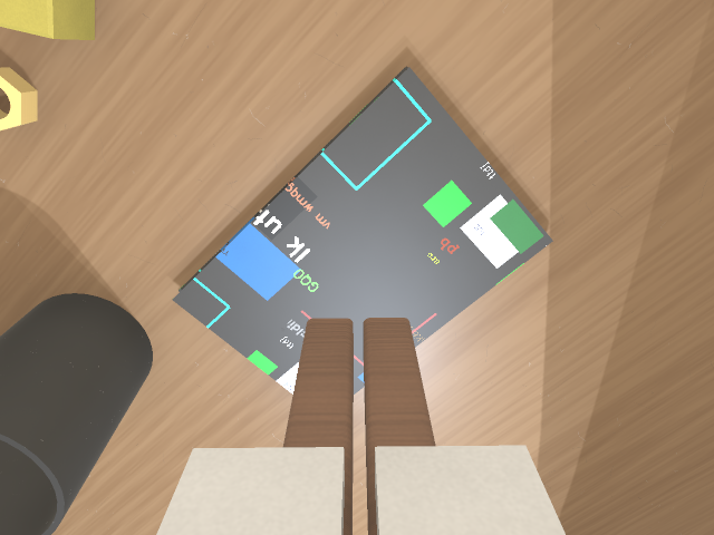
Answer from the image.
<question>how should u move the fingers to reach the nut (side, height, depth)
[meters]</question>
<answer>left by 0.157 metres, up by 0.047 metres and forward by 0.137 metres</answer>
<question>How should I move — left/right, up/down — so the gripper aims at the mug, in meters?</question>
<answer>left by 0.133 metres and down by 0.079 metres</answer>
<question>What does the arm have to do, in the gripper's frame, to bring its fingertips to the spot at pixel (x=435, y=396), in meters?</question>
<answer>right by 0.052 metres, down by 0.142 metres and forward by 0.161 metres</answer>
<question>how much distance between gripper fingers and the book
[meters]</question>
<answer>0.147 metres</answer>
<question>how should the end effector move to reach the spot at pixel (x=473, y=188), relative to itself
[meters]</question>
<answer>right by 0.061 metres, up by 0.002 metres and forward by 0.145 metres</answer>
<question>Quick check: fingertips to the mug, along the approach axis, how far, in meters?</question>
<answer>0.077 metres</answer>
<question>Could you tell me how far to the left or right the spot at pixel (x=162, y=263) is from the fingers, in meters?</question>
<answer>left by 0.111 metres</answer>
